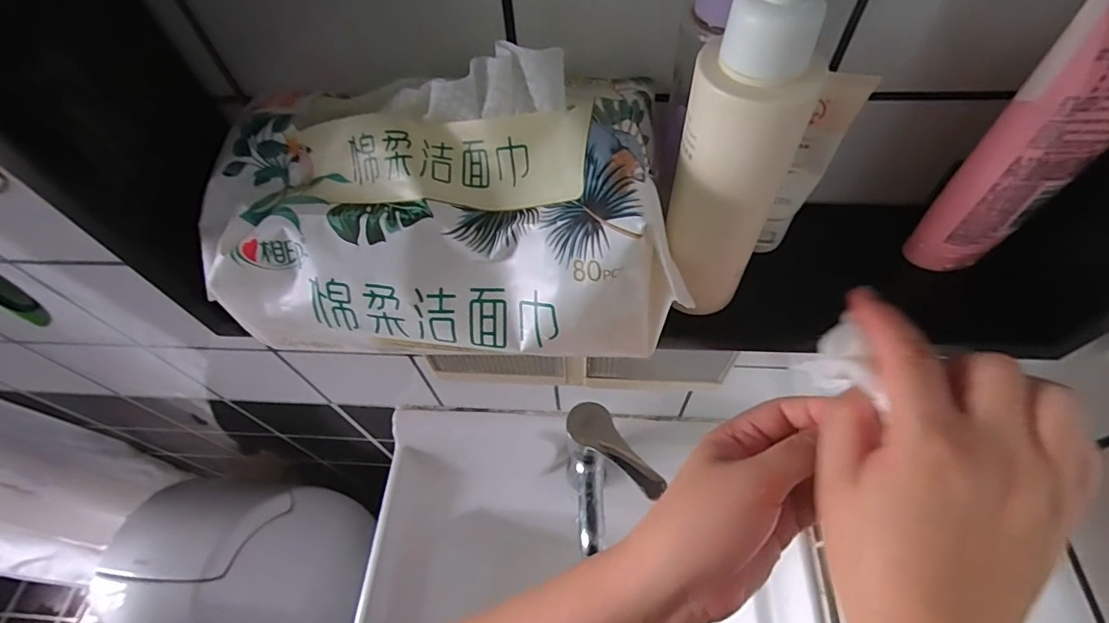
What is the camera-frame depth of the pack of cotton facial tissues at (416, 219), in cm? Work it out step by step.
Opposite edges: (200, 213), (664, 225)
Real span across the line of sight: about 20.6 cm
Apparent span = sqrt((664 - 200)^2 + (225 - 213)^2) = 464 px
Focal length: about 500 px
Depth = focal length * real span / apparent span = 500 * 20.6 / 464 = 22.2 cm
